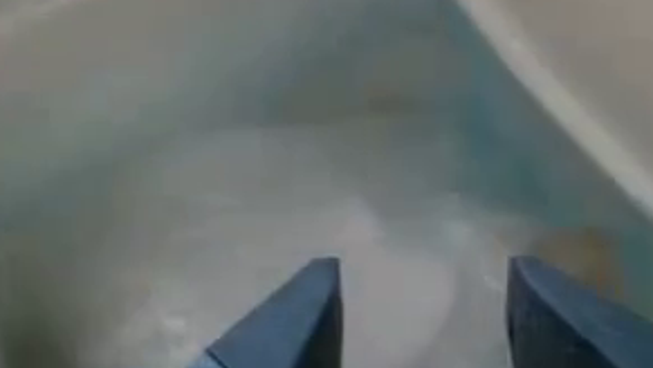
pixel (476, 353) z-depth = 20.6 centimeters
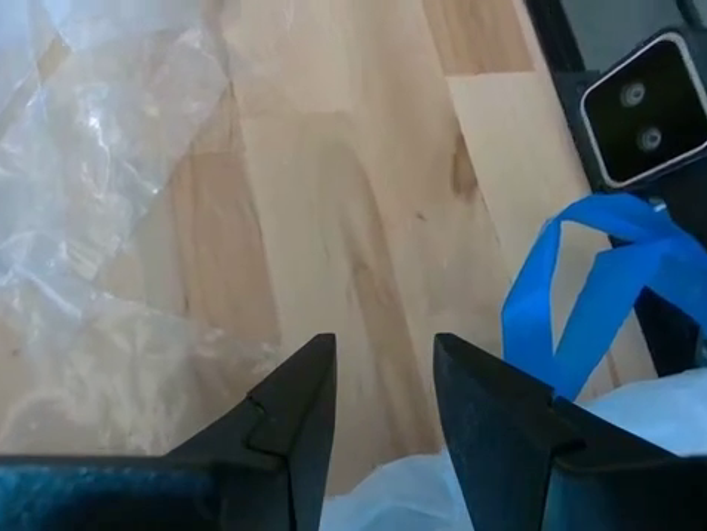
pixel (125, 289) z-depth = 14.5 centimeters
